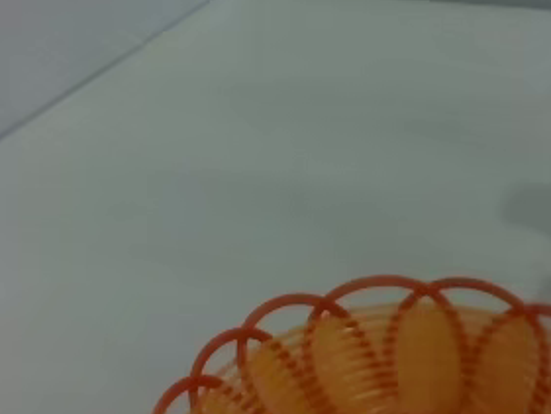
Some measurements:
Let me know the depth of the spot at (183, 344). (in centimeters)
Around 47.4 cm.
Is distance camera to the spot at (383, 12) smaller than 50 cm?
No.
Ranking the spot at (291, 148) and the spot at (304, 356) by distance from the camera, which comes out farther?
The spot at (291, 148).
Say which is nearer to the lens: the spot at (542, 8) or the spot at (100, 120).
The spot at (100, 120).
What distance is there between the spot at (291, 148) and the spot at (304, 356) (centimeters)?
Around 27.2 cm.
